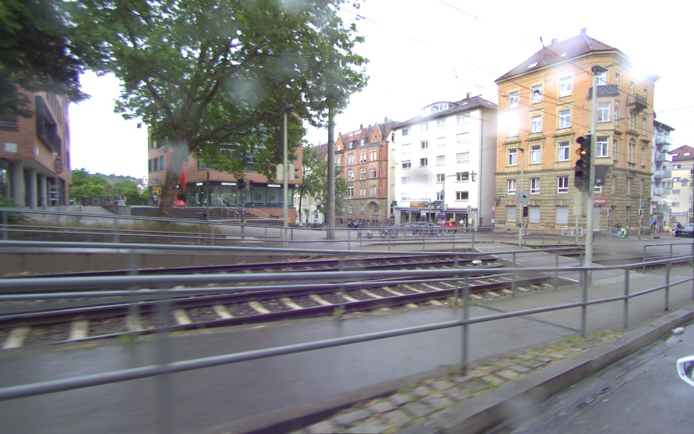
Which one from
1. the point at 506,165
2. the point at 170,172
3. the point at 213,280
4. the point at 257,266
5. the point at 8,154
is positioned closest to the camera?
the point at 213,280

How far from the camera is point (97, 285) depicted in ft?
22.5

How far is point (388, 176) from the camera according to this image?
68.3 metres

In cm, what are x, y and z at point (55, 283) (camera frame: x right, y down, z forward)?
(-611, 126, 738)

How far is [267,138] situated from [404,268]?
14652 mm

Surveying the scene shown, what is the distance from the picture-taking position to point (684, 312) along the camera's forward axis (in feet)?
19.2

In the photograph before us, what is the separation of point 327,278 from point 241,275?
2032 millimetres

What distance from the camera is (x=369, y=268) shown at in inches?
412

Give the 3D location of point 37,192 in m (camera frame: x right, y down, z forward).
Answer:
(-27.62, -2.34, 31.46)

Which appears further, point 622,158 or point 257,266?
point 622,158

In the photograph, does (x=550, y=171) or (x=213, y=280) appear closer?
(x=213, y=280)

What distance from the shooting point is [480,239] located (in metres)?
21.0

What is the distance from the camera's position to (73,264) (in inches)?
341

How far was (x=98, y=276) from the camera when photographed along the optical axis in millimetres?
7926

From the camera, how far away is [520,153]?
45.5 meters

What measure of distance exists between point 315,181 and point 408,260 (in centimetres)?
3845

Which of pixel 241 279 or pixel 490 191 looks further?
pixel 490 191

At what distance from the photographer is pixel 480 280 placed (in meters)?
9.86

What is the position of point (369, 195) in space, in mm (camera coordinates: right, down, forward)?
(3900, -4538, 70025)

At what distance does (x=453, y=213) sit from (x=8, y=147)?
49.3 metres

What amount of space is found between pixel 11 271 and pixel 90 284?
9.24 ft

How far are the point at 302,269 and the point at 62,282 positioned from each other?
5.15 meters

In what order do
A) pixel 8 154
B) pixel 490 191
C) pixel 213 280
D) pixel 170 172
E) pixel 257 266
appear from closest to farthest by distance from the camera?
1. pixel 213 280
2. pixel 257 266
3. pixel 170 172
4. pixel 8 154
5. pixel 490 191
